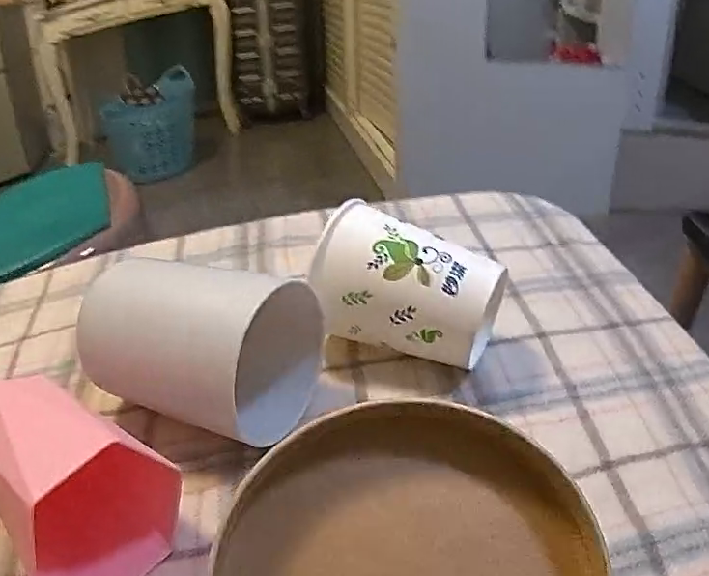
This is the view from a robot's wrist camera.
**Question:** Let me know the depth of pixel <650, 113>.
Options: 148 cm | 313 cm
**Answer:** 148 cm

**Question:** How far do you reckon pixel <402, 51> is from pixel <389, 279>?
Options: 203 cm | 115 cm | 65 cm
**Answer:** 115 cm

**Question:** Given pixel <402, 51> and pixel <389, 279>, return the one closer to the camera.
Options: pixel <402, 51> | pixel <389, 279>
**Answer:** pixel <389, 279>

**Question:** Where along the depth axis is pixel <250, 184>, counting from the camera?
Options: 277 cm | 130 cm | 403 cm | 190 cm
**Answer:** 190 cm

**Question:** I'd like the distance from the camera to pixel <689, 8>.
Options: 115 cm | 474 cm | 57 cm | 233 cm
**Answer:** 233 cm

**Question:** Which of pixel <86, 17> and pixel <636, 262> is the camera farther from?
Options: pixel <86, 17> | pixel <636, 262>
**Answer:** pixel <86, 17>

